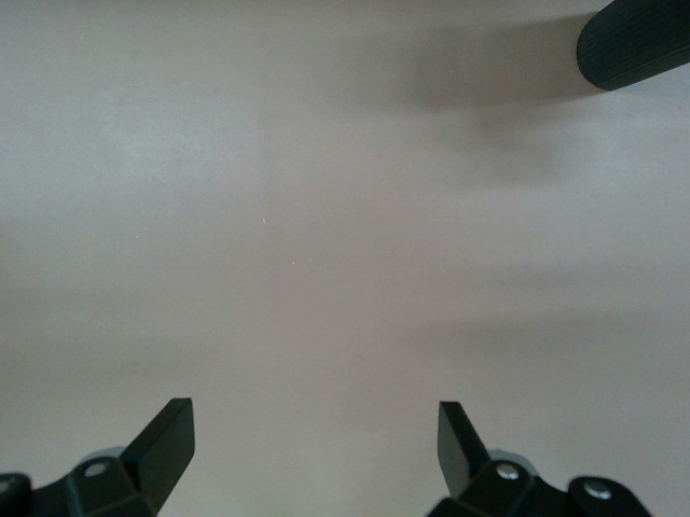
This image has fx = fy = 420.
**Question:** My hand camera: how far up or down to the black cylinder from my aim in m? A rough figure will do.
**Answer:** up: 0.24 m

**Question:** Teleop check — nudging the hand 0.11 m forward, would it still be short of the black cylinder? Write 1 for yes and 0 for no.
**Answer:** 1

**Question:** Side offset from my fingertips to the black cylinder in m? A rough figure will do.
**Answer:** right: 0.28 m

